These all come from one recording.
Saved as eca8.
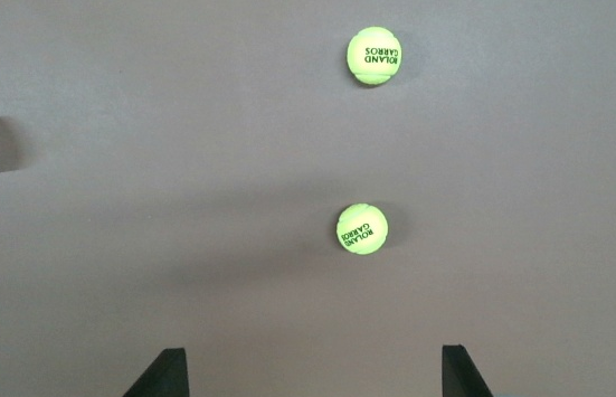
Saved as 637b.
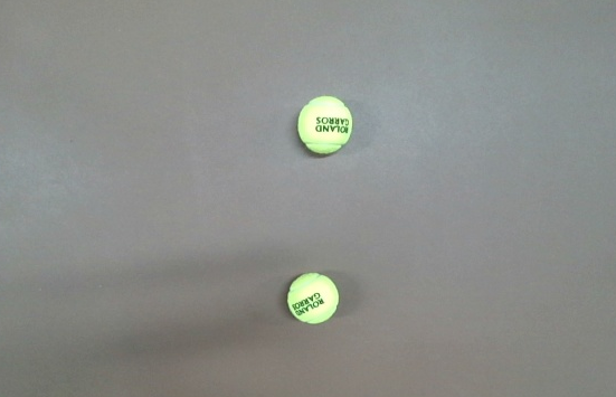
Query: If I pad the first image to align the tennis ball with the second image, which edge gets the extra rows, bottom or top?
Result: top
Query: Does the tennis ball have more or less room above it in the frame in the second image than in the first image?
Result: more
